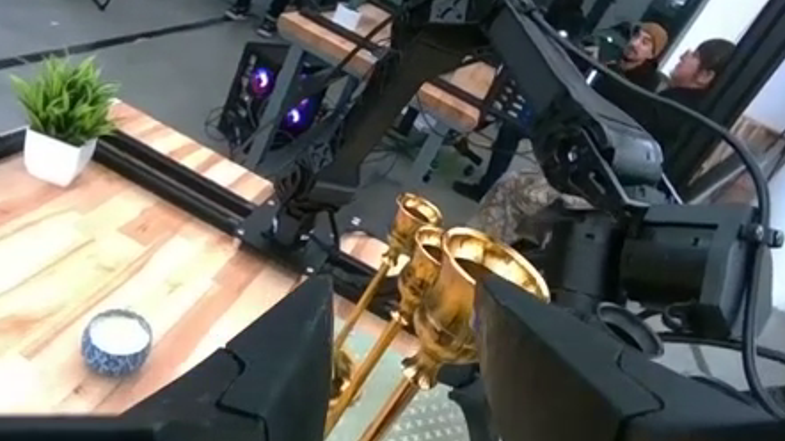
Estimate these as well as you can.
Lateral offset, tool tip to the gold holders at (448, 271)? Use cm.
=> Right 1.5 cm.
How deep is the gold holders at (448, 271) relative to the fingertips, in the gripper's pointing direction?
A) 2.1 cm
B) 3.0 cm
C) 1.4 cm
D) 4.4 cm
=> D
